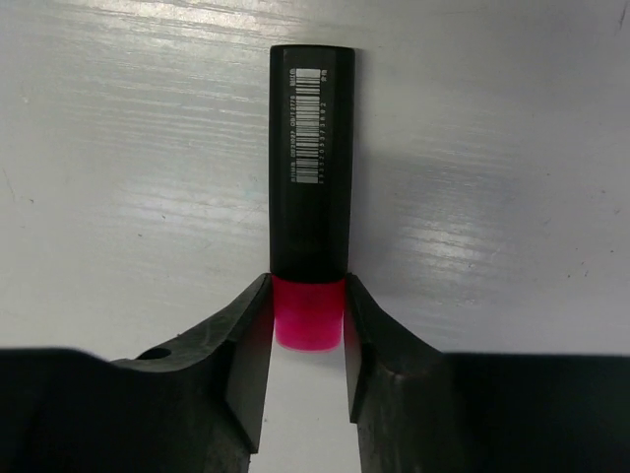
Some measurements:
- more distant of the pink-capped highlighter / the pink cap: The pink cap.
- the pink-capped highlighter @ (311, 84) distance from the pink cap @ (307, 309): 7.4 centimeters.
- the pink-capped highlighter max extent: 10.2 centimeters.
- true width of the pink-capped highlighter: 2.6 centimeters.
